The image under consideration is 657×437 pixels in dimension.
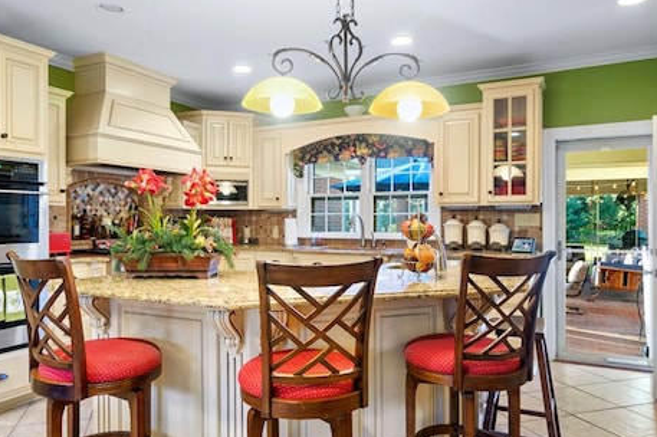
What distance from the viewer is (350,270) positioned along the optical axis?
166 cm

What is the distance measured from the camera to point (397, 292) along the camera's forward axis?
213 cm

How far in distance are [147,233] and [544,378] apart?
209 centimetres

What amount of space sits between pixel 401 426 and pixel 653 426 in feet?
5.87

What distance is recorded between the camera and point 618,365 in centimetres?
438

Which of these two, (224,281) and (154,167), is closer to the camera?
(224,281)

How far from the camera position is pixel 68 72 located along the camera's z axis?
171 inches

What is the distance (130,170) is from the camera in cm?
476

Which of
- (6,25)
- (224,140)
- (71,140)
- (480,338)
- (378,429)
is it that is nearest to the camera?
(480,338)

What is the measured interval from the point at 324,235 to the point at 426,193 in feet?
4.08

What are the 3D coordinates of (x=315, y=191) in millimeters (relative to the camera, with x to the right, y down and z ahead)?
(-154, -305, 5884)

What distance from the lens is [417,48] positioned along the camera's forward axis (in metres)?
4.17

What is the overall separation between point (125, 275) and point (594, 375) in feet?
12.0

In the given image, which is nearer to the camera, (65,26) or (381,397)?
(381,397)

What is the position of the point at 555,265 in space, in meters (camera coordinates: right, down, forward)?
(2.03, 0.42, 4.68)

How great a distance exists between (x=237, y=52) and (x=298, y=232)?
231 centimetres

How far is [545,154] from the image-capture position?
460 cm

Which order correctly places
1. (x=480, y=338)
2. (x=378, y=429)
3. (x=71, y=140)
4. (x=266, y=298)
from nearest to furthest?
(x=266, y=298) < (x=480, y=338) < (x=378, y=429) < (x=71, y=140)

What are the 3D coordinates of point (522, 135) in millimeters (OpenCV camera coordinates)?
(1662, -710, 4486)

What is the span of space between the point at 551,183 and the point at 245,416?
11.6 ft

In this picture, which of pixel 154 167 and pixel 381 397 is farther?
pixel 154 167

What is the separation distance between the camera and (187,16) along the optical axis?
136 inches

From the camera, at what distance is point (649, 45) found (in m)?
4.18
